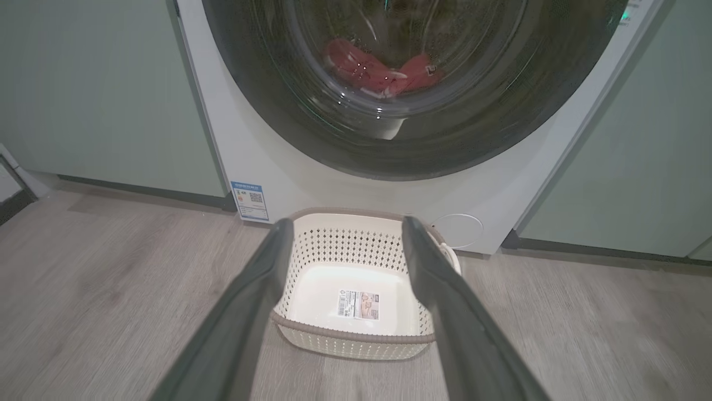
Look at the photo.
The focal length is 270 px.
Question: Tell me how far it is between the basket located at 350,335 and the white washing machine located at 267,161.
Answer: About 0.356 m.

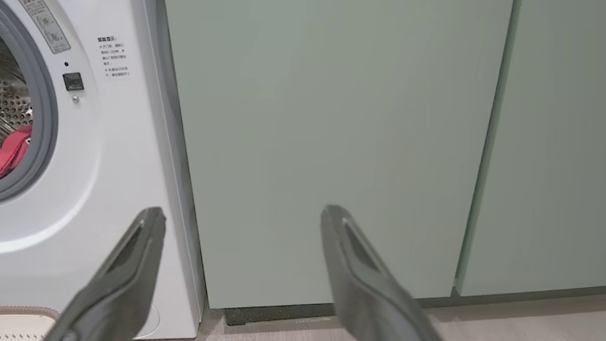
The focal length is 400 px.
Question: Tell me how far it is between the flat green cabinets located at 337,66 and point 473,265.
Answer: About 0.413 m.

